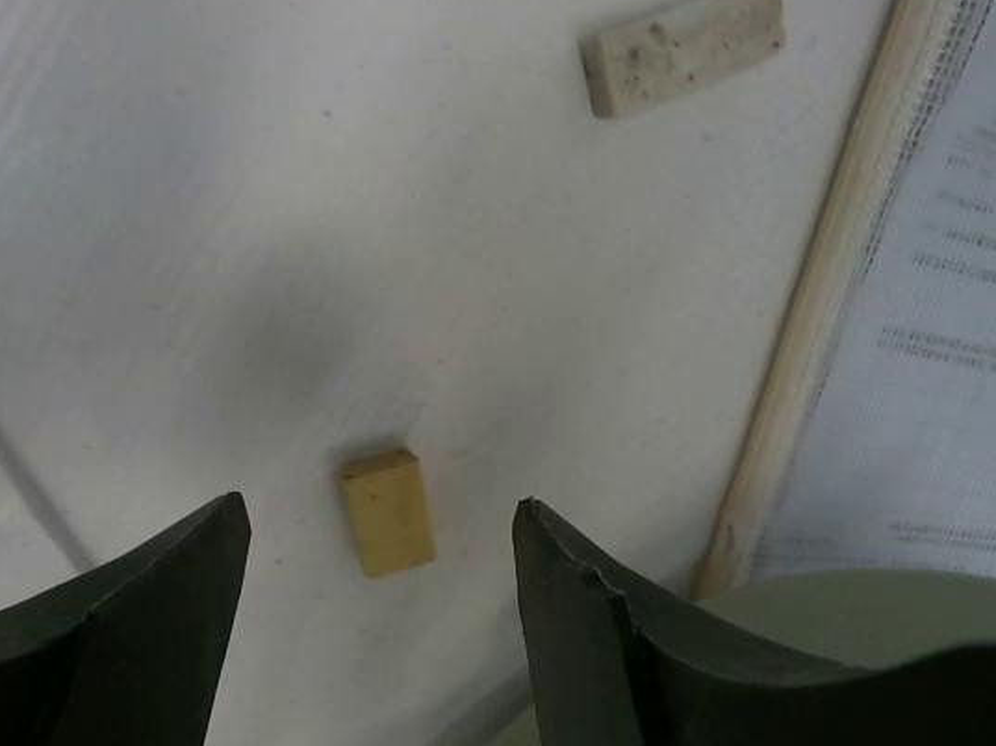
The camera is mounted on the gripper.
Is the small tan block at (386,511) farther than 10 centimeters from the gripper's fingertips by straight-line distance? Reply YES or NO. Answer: NO
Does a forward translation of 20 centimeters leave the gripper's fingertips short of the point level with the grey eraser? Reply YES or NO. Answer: NO
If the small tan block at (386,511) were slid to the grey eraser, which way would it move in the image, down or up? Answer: up
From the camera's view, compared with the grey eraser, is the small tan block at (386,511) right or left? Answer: left
